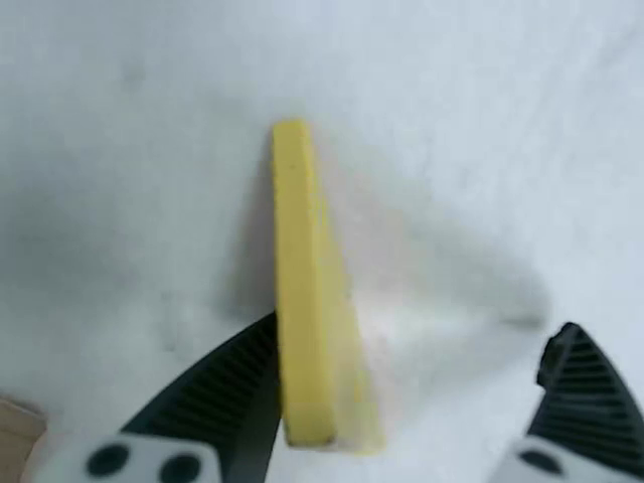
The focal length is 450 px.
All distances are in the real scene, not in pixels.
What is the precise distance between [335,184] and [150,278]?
0.06 m

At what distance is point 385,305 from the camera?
124 millimetres

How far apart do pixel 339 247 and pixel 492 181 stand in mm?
42

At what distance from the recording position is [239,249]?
12.0 centimetres

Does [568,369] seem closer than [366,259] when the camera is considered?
Yes

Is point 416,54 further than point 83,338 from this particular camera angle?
No

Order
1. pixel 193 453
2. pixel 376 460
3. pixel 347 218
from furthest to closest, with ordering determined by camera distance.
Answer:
pixel 376 460
pixel 347 218
pixel 193 453

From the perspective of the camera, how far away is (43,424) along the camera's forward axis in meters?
0.14

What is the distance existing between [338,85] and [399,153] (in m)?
0.02

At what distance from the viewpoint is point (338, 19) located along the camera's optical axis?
103 millimetres

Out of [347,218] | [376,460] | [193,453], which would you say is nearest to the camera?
[193,453]

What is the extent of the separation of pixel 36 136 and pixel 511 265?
12.3 centimetres

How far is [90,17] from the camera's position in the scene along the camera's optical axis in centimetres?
10.2

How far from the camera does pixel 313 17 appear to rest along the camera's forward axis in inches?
4.05

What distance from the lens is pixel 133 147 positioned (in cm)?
11.2

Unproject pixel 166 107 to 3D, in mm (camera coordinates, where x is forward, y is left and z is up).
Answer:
(109, 40, 32)

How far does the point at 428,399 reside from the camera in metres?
0.13

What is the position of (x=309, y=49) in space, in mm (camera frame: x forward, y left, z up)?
(105, 5, 44)

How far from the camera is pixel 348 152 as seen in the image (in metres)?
0.11

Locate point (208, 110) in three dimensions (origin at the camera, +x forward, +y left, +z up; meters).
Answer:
(0.109, 0.030, 0.032)

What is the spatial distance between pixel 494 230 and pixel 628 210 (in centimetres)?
3.4
